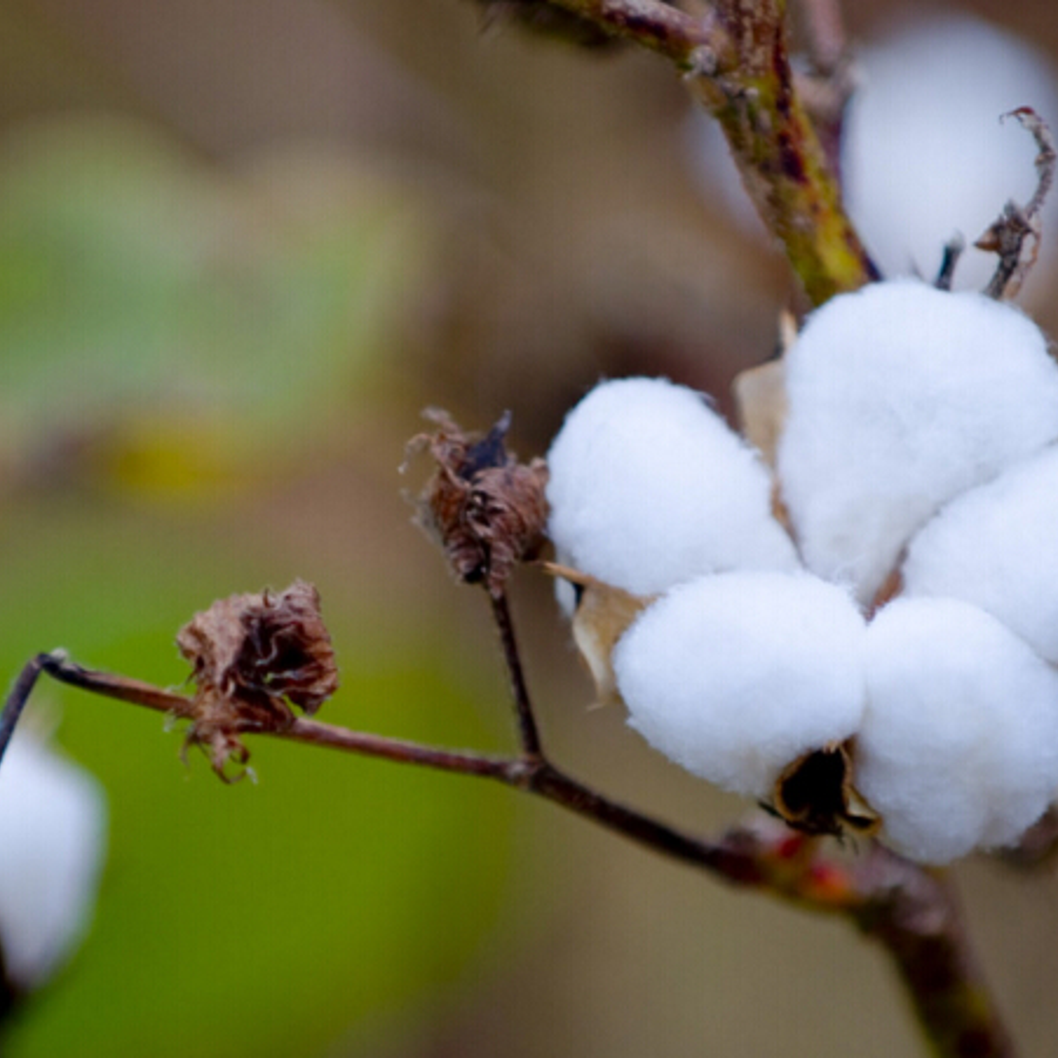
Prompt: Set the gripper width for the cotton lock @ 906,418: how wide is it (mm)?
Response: 34 mm.

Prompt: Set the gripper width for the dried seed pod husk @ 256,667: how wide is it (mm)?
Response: 21 mm.

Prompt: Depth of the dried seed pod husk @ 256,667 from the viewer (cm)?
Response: 24.0 cm.

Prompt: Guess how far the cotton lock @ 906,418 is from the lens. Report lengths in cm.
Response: 23.7 cm.

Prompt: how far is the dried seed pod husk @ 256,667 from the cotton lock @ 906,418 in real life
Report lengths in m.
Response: 0.075 m.

